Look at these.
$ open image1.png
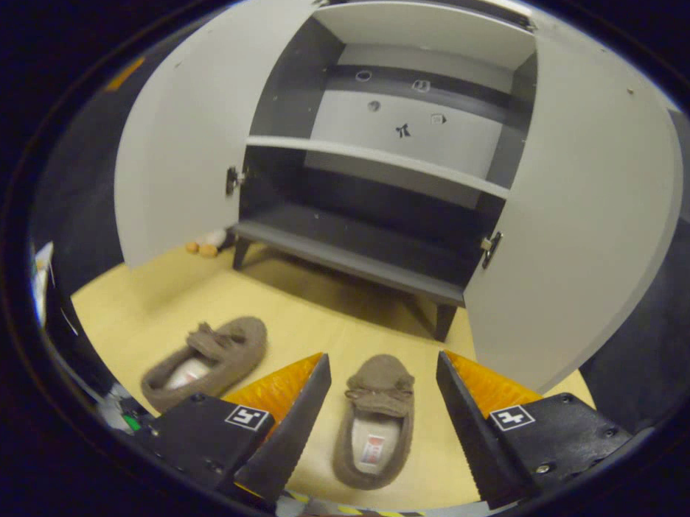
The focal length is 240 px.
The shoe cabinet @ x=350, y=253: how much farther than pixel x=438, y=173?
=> 4.9 inches
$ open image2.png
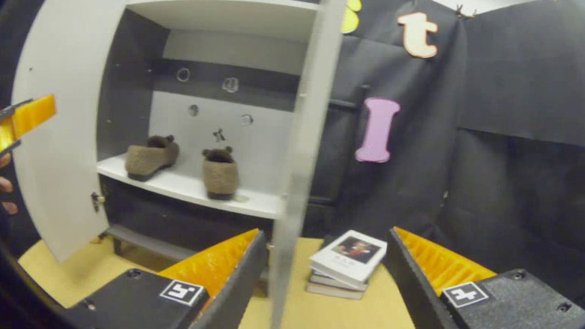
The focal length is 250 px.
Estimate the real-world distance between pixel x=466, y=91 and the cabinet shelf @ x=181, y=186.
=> 43.2 inches
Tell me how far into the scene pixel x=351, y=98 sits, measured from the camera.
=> 34.4 inches
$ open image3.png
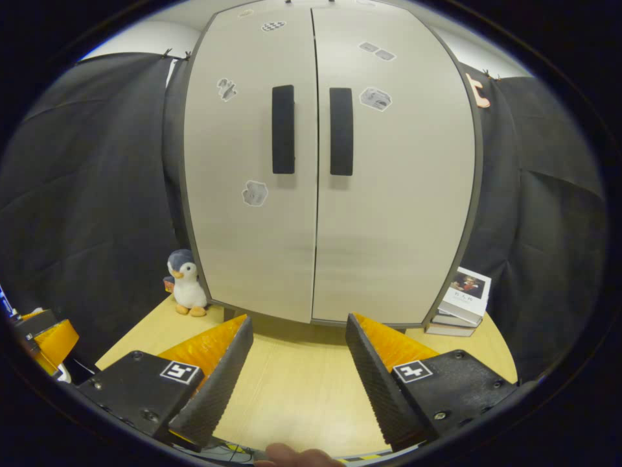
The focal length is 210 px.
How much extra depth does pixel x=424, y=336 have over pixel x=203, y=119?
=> 7.7 inches
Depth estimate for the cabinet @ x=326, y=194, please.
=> 11.6 inches
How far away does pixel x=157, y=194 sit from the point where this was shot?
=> 33.1 inches
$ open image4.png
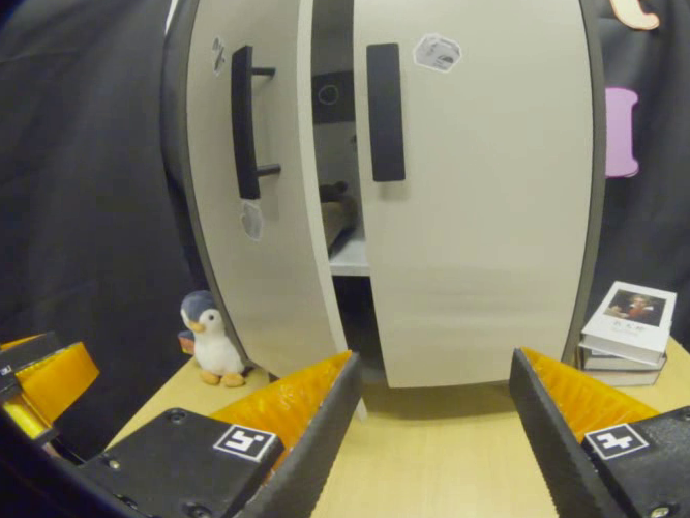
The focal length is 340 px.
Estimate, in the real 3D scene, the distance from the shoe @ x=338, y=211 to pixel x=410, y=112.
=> 7.9 inches
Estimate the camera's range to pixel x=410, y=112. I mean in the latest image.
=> 11.3 inches
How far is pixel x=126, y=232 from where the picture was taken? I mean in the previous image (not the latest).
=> 28.5 inches
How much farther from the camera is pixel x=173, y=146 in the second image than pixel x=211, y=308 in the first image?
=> 8.8 inches
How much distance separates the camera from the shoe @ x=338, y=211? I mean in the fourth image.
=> 17.9 inches
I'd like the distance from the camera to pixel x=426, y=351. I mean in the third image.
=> 3.2 inches
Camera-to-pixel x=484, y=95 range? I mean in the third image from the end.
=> 26.6 inches
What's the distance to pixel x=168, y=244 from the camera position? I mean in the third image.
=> 37.3 inches
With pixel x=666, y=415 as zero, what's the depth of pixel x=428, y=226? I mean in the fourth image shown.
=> 11.3 inches
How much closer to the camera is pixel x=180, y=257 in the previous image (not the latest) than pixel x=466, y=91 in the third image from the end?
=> 9.5 inches
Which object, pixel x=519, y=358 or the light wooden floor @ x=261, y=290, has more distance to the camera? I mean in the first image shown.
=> The light wooden floor @ x=261, y=290
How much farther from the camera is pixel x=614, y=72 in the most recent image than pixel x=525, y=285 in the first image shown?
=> 13.2 inches
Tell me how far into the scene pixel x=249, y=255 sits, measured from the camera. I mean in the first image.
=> 22.0 inches
